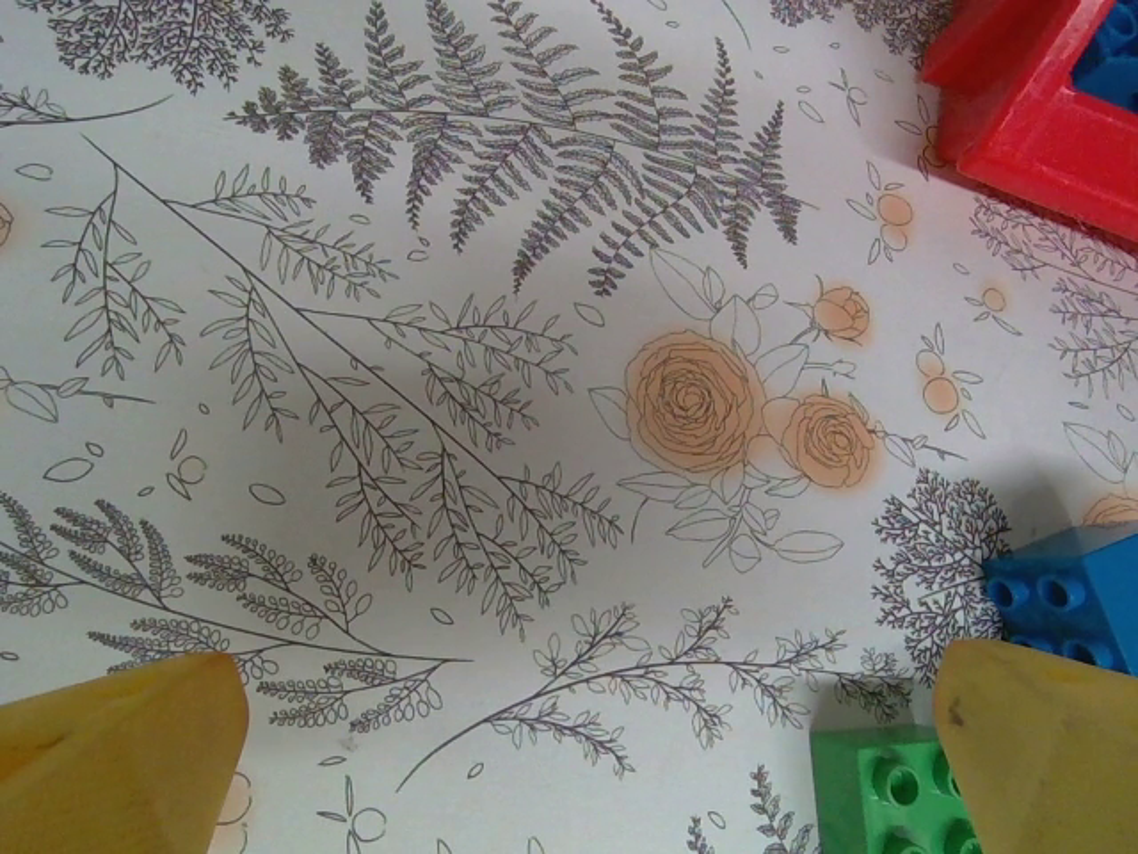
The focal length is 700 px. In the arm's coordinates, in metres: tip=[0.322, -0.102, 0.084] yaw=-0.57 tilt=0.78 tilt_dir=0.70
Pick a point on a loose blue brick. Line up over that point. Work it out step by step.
Loose blue brick: pixel (1067, 596)
Going straight down, the gripper lands at: (503, 662)
Gap right in the image: about 0.134 m
Gap up in the image: about 0.013 m
Image right, in the arm's axes = (cos(yaw), sin(yaw)) = (cos(-0.57), sin(-0.57)) = (0.842, -0.540)
Image up, in the arm's axes = (-sin(yaw), cos(yaw)) = (0.540, 0.842)
Move = gap right * image right + gap up * image up = 0.134 * (0.842, -0.540) + 0.013 * (0.540, 0.842) = (0.120, -0.061) m
New position = tip + move = (0.322, -0.102) + (0.120, -0.061) = (0.442, -0.163) m
Distance to move = sqrt(0.120^2 + (-0.061)^2) = 0.135 m
Already lined up (within 0.02 m)? 0.135 >= 0.02, so no
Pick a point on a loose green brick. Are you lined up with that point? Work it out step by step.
Loose green brick: pixel (881, 792)
Going straight down, the gripper lands at: (503, 662)
Gap right in the image: about 0.080 m
Gap up in the image: about -0.028 m
Image right, in the arm's axes = (cos(yaw), sin(yaw)) = (cos(-0.57), sin(-0.57)) = (0.842, -0.540)
Image up, in the arm's axes = (-sin(yaw), cos(yaw)) = (0.540, 0.842)
Move = gap right * image right + gap up * image up = 0.080 * (0.842, -0.540) + (-0.028) * (0.540, 0.842) = (0.052, -0.067) m
New position = tip + move = (0.322, -0.102) + (0.052, -0.067) = (0.374, -0.169) m
Distance to move = sqrt(0.052^2 + (-0.067)^2) = 0.085 m
Lined up (within 0.02 m)? 0.085 >= 0.02, so no
